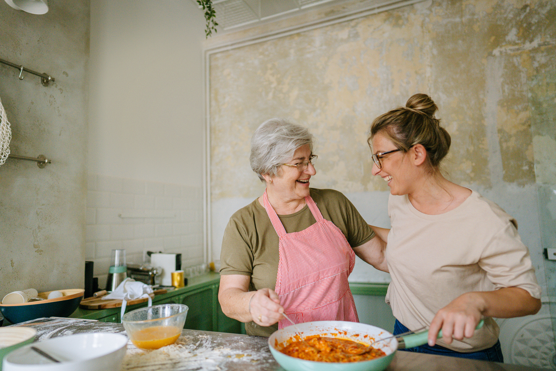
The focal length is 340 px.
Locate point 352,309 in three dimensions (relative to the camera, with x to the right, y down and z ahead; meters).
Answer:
(0.38, 0.63, 1.73)

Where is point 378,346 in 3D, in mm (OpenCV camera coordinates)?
(325, 519, 1089)

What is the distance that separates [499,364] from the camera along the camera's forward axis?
3.36ft

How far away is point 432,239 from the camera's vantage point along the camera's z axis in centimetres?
137

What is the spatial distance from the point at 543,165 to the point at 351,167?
1.54 m

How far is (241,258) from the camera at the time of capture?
1.56m

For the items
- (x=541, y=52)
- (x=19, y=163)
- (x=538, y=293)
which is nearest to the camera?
(x=538, y=293)

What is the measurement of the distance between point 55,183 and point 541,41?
3.85 m

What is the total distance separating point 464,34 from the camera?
308 centimetres

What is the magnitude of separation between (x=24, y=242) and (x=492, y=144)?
11.6 feet

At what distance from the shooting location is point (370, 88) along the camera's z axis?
338 cm

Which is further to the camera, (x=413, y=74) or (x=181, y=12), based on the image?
(x=181, y=12)

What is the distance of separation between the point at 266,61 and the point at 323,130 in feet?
3.63

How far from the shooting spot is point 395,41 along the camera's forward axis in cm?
331

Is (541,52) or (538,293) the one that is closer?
(538,293)

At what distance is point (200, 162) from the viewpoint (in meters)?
4.03

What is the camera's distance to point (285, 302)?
5.20ft

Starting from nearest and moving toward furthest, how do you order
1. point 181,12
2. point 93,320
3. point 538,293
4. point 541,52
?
point 538,293
point 93,320
point 541,52
point 181,12

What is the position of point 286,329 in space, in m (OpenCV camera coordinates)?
(0.03, 0.49, 1.15)

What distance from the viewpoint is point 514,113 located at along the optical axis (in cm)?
286

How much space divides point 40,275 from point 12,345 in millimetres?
1339

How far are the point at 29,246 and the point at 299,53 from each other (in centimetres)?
304

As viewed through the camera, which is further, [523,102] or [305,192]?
[523,102]
